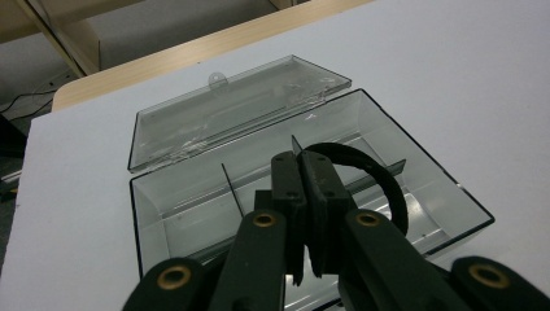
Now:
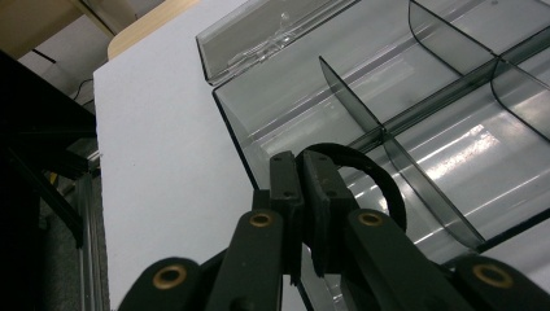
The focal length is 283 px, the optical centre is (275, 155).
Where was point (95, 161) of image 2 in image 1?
[9, 184]
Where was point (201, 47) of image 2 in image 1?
[138, 124]
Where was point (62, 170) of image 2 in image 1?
out of view
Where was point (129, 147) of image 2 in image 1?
[49, 202]
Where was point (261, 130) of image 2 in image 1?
[169, 210]
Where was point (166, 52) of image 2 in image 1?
[109, 118]
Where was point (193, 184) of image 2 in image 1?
[101, 249]
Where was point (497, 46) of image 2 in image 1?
[346, 176]
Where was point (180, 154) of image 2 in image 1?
[97, 219]
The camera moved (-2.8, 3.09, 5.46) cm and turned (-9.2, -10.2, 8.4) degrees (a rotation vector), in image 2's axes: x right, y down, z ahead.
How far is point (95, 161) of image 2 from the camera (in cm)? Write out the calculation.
In image 1: (9, 184)
Lens distortion: small
Corrected for the turn = (9, 184) rotated by (9.2, 10.2, -8.4) degrees = (96, 167)
Parallax in y = 167 − 161 = 6 px, too small to triangulate
Depth ≈ 123.6 cm
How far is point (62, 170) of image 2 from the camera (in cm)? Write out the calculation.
In image 1: out of view, so can't triangulate
Depth ≈ 115.0 cm
